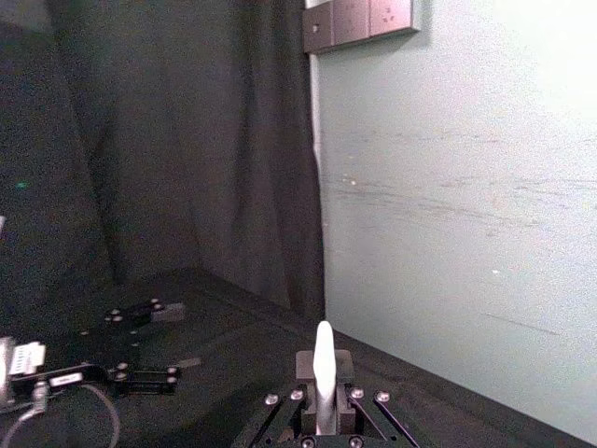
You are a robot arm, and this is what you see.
The range from the camera to point (x=177, y=227) is eighty-three centimetres.
The camera depth at point (x=163, y=108) is seventy-four centimetres.
The camera is separated from point (x=221, y=35) by seventy-six centimetres.
The distance from the camera to point (x=326, y=312) is one hundred one centimetres.
Comparing how far point (x=416, y=358) and point (x=492, y=189) are from the camera, the farther is point (x=416, y=358).
The photo places point (x=205, y=163) at a depth of eighty-two centimetres.
distance from point (x=205, y=163) to point (x=416, y=358) is roughly sixty-five centimetres
